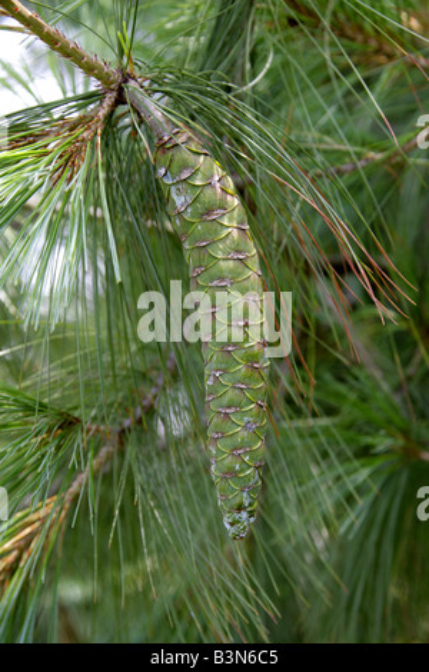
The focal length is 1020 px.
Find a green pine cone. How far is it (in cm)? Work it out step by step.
Pixel: (222, 355)
Endpoints: (182, 129), (245, 535)
Size in the image = √((245 - 182)² + (535 - 129)²) = 411 px
Real size ≈ 15.5 cm
Depth = focal length × real size / size in the image = 1020 × 15.5 / 411 = 38.5 cm
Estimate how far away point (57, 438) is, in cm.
45.5
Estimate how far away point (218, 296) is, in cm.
37.8
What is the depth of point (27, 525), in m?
0.49
